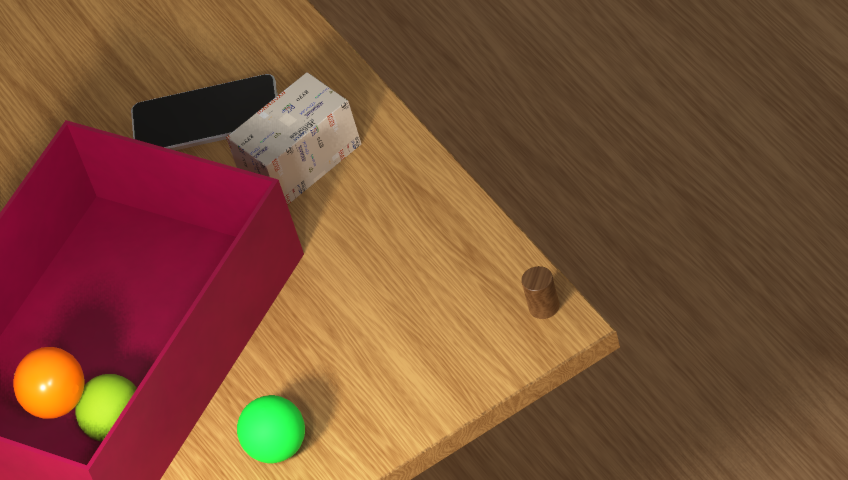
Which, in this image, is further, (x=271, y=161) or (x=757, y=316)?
(x=757, y=316)

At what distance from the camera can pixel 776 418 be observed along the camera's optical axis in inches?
155.59

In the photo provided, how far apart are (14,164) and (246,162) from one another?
29.0 cm

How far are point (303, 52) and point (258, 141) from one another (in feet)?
0.666

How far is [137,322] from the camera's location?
3.336 m

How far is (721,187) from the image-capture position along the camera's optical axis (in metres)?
4.202

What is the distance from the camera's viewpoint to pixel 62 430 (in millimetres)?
3263

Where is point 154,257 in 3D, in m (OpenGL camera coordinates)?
(-0.282, -0.018, -3.388)

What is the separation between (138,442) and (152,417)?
2.9 cm

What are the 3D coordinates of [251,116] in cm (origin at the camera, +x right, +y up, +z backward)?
(-18.5, 13.3, -348.4)

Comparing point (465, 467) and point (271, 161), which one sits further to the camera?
point (465, 467)

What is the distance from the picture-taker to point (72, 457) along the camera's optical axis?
10.625ft

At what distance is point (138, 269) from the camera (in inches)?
133.14

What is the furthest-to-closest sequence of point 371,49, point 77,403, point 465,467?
point 371,49 → point 465,467 → point 77,403

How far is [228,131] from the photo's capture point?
3.476 metres

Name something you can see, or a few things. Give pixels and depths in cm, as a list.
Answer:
- ball (270, 429): 314.2 cm
- box (296, 136): 336.6 cm

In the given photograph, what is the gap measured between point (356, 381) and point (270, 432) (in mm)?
133

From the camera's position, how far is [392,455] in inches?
124.74
